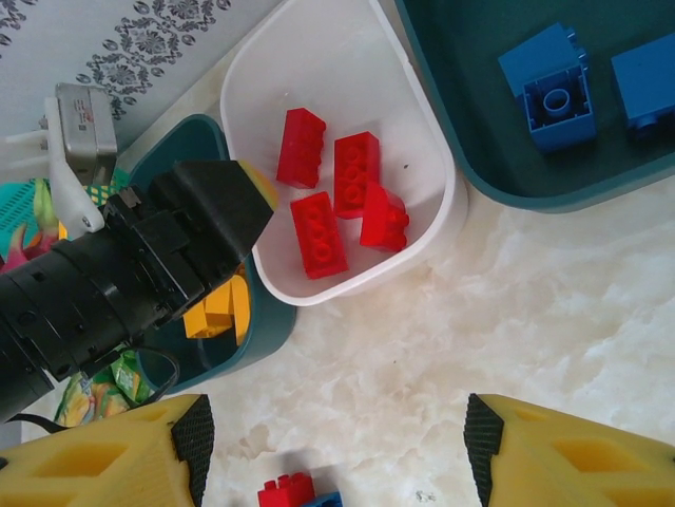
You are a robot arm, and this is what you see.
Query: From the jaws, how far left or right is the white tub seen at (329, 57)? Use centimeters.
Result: left 0.7 cm
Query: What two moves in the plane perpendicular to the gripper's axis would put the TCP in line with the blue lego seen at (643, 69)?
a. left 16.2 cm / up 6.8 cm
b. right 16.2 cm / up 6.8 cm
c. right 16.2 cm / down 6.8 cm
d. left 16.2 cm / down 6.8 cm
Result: b.
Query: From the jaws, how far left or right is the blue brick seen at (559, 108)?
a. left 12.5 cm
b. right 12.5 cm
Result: b.
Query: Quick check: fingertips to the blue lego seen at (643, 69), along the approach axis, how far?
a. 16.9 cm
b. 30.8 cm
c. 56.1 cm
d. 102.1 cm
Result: a.
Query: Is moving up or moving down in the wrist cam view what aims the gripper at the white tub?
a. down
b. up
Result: b.
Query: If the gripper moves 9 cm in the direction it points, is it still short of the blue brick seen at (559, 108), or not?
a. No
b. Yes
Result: b.
